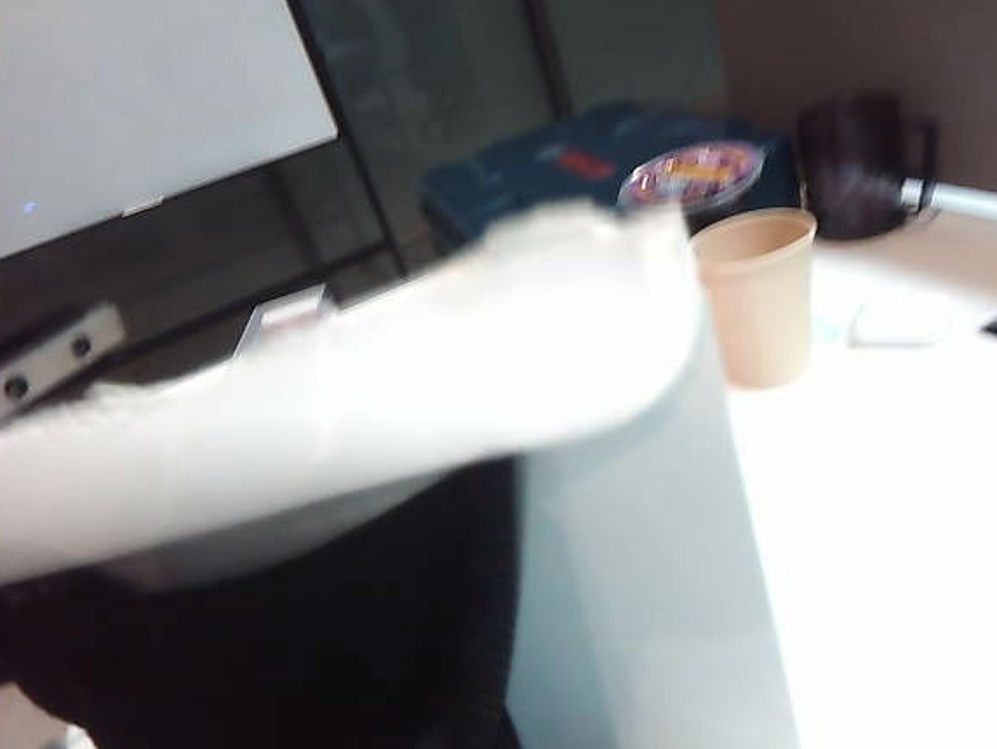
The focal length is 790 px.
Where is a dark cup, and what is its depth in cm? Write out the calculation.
Location: (855, 140)
Edges: (860, 96), (883, 230)
Size in the image = sqrt((883 - 860)^2 + (230 - 96)^2) = 136 px
True size ≈ 10.5 cm
Depth = focal length * true size / size in the image = 790 * 10.5 / 136 = 61.0 cm
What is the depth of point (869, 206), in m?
0.62
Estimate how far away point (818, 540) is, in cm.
38.0
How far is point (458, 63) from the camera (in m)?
2.58
